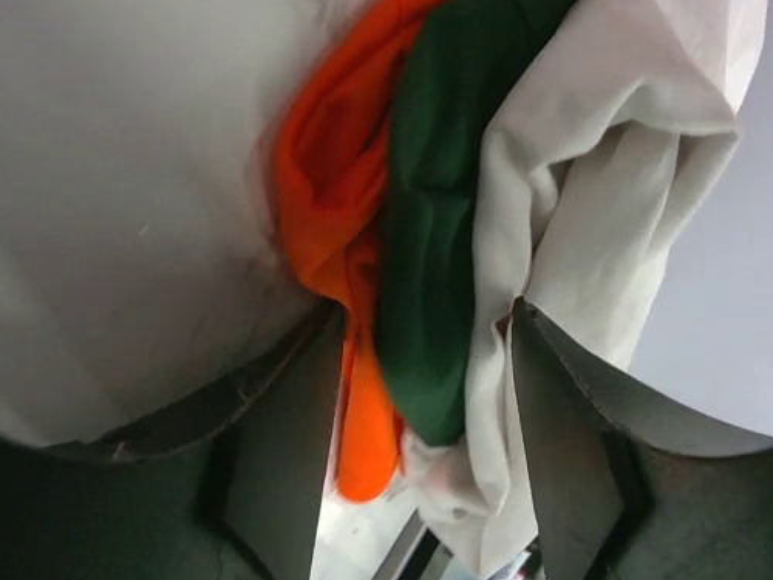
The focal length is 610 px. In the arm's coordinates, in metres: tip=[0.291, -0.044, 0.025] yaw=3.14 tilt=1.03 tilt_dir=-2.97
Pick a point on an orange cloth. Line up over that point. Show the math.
Orange cloth: at (325, 163)
Going straight down, the gripper lands at: (422, 317)
Gap right in the picture ≈ -0.015 m
Gap up in the picture ≈ 0.051 m
Picture right, in the arm's axes = (cos(yaw), sin(yaw)) = (cos(3.14), sin(3.14)) = (-1.000, 0.002)
Picture up, in the arm's axes = (-sin(yaw), cos(yaw)) = (-0.002, -1.000)
Move = gap right · picture right + gap up · picture up = -0.015 · (-1.000, 0.002) + 0.051 · (-0.002, -1.000) = (0.015, -0.051) m
Target = tip + move = (0.291, -0.044) + (0.015, -0.051) = (0.306, -0.095) m
Distance to move = √(0.015² + (-0.051)²) = 0.053 m
Lined up to begin with (within 0.02 m)? 0.053 ≥ 0.02, so no
